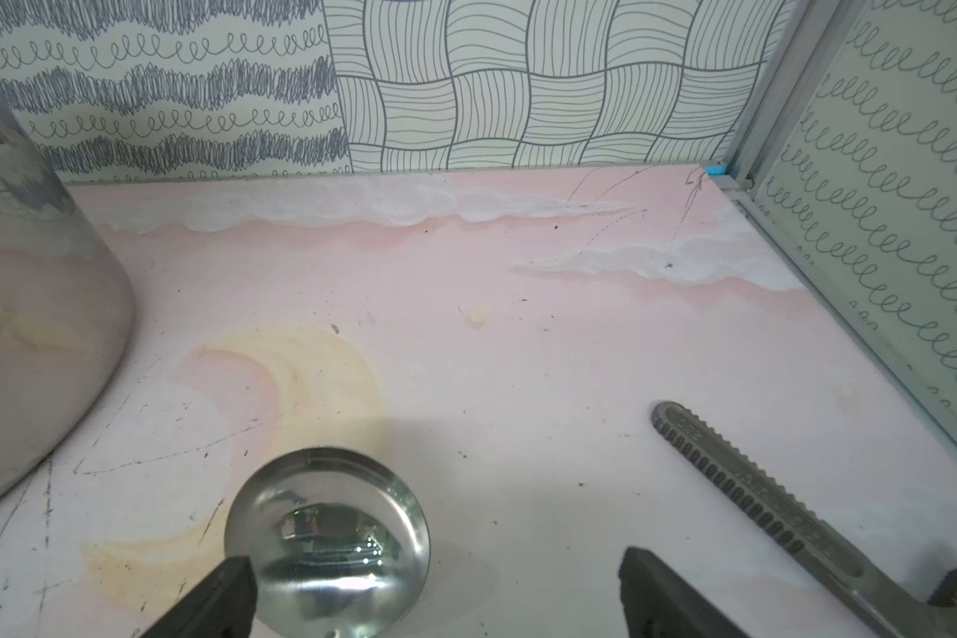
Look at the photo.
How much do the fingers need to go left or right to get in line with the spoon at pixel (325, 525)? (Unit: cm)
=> Left: 4 cm
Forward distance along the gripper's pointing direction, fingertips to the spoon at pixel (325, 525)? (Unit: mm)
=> 33 mm
